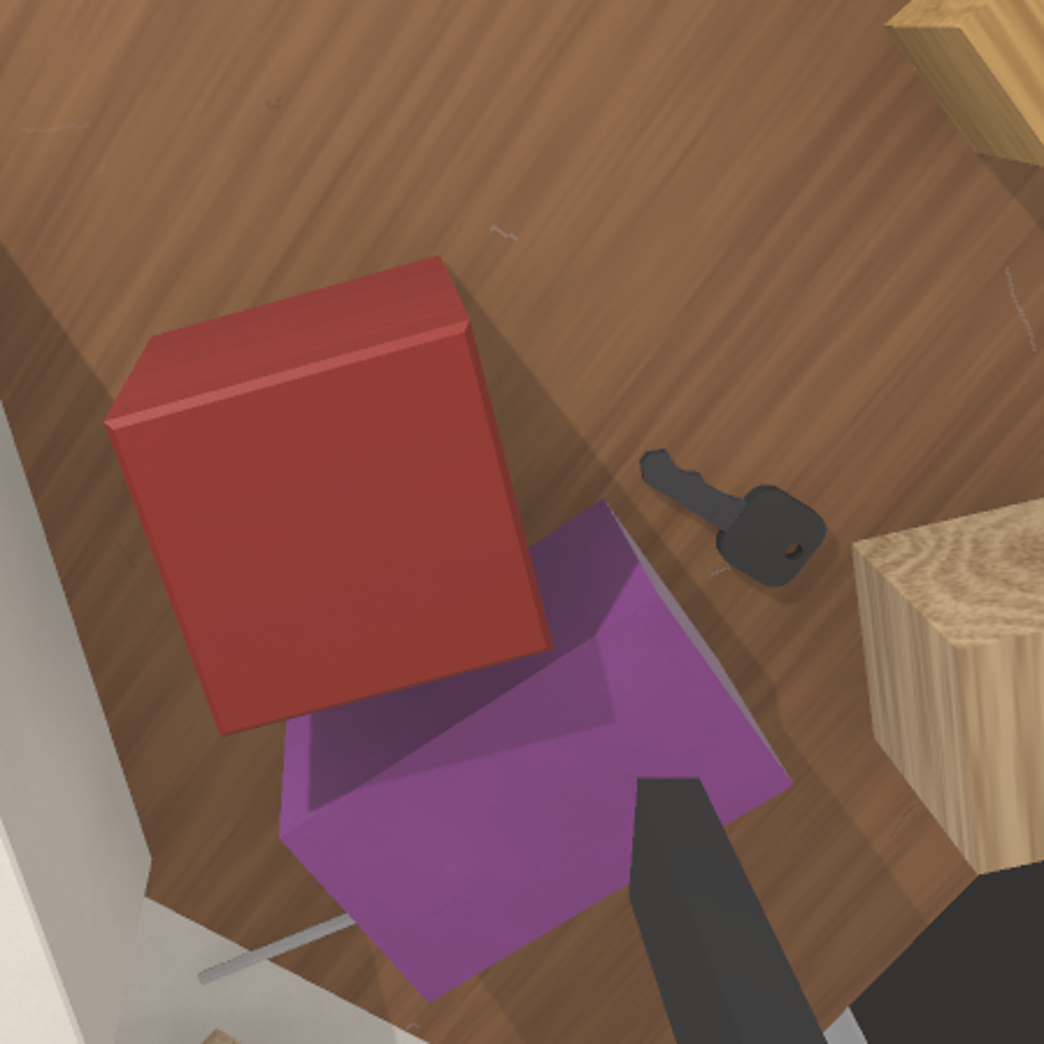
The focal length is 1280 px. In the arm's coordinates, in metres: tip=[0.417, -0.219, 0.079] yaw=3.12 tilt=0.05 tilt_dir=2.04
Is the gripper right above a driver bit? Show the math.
Driver bit: pixel (275, 949)
Where the gripper would land: (286, 514)
Offset right in the picture ≈ -0.006 m
Offset up in the picture ≈ -0.135 m
Picture right, in the arm's axes = (cos(yaw), sin(yaw)) = (cos(3.12), sin(3.12)) = (-1.000, 0.022)
Picture up, in the arm's axes = (-sin(yaw), cos(yaw)) = (-0.022, -1.000)
Move = offset right × picture right + offset up × picture up = -0.006 × (-1.000, 0.022) + (-0.135) × (-0.022, -1.000) = (0.009, 0.135) m
Target = tip + move = (0.417, -0.219) + (0.009, 0.135) = (0.426, -0.084) m
Length of the move = √(0.009² + 0.135²) = 0.135 m
Lined up (within 0.02 m)? 0.135 ≥ 0.02, so no
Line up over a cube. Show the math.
Cube: pixel (329, 498)
Where the gripper would land: (286, 514)
Offset right in the picture ≈ 0.007 m
Offset up in the picture ≈ 0.002 m
Picture right, in the arm's axes = (cos(yaw), sin(yaw)) = (cos(3.12), sin(3.12)) = (-1.000, 0.022)
Picture up, in the arm's axes = (-sin(yaw), cos(yaw)) = (-0.022, -1.000)
Move = offset right × picture right + offset up × picture up = 0.007 × (-1.000, 0.022) + 0.002 × (-0.022, -1.000) = (-0.007, -0.002) m
Target = tip + move = (0.417, -0.219) + (-0.007, -0.002) = (0.410, -0.221) m
Length of the move = √((-0.007)² + (-0.002)²) = 0.007 m
Lined up before the move (within 0.02 m)? 0.007 < 0.02, so yes
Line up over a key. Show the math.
Key: pixel (745, 522)
Where the gripper would land: (286, 514)
Offset right in the picture ≈ 0.096 m
Offset up in the picture ≈ -0.024 m
Picture right, in the arm's axes = (cos(yaw), sin(yaw)) = (cos(3.12), sin(3.12)) = (-1.000, 0.022)
Picture up, in the arm's axes = (-sin(yaw), cos(yaw)) = (-0.022, -1.000)
Move = offset right × picture right + offset up × picture up = 0.096 × (-1.000, 0.022) + (-0.024) × (-0.022, -1.000) = (-0.095, 0.026) m
Target = tip + move = (0.417, -0.219) + (-0.095, 0.026) = (0.322, -0.193) m
Length of the move = √((-0.095)² + 0.026²) = 0.098 m
Lined up before the move (within 0.02 m)? 0.098 ≥ 0.02, so no
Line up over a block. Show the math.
Block: pixel (519, 768)
Where the gripper would land: (286, 514)
Offset right in the picture ≈ 0.042 m
Offset up in the picture ≈ -0.056 m
Picture right, in the arm's axes = (cos(yaw), sin(yaw)) = (cos(3.12), sin(3.12)) = (-1.000, 0.022)
Picture up, in the arm's axes = (-sin(yaw), cos(yaw)) = (-0.022, -1.000)
Move = offset right × picture right + offset up × picture up = 0.042 × (-1.000, 0.022) + (-0.056) × (-0.022, -1.000) = (-0.041, 0.057) m
Target = tip + move = (0.417, -0.219) + (-0.041, 0.057) = (0.376, -0.162) m
Length of the move = √((-0.041)² + 0.057²) = 0.070 m
Lined up before the move (within 0.02 m)? 0.070 ≥ 0.02, so no
